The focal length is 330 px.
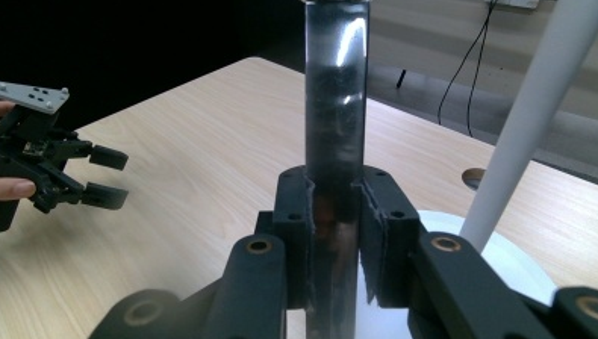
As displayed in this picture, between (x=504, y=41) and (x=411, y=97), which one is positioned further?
(x=411, y=97)

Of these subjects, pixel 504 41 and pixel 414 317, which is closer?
pixel 414 317

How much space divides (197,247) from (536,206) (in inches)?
15.66

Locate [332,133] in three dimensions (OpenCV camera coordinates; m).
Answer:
(0.009, -0.010, 0.091)

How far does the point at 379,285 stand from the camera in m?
0.080

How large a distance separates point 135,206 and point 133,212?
0.011 metres

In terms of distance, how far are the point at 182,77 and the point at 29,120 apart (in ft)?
3.266

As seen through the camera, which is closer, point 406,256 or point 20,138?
point 406,256

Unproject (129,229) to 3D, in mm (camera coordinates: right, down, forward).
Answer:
(-199, 70, 386)

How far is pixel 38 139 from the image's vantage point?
1.078ft

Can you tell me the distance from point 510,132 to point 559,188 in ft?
1.051

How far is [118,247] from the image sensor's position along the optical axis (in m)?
0.366

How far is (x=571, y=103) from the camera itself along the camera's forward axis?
1311mm

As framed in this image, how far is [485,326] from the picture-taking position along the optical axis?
4.8 centimetres

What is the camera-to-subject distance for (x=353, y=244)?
0.313 feet

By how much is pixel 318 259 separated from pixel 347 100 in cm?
4.6

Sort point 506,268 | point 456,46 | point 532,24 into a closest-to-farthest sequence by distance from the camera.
1. point 506,268
2. point 532,24
3. point 456,46

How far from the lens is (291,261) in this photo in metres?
0.078

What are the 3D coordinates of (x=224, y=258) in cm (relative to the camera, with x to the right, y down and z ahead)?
(-7.9, 9.4, 34.9)

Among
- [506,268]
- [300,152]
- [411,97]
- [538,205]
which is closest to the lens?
[506,268]

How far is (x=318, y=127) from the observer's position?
0.299 feet

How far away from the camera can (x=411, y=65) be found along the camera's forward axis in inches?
66.01

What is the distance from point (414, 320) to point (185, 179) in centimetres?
41.7
